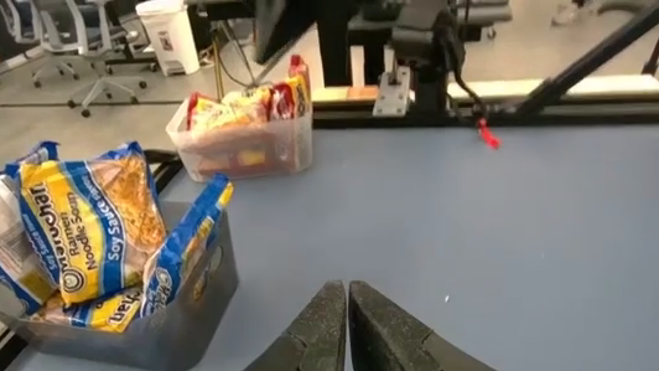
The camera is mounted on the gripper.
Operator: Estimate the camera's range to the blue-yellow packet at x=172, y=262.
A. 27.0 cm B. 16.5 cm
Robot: A. 27.0 cm
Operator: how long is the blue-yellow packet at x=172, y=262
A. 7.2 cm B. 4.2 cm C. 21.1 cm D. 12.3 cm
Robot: D. 12.3 cm
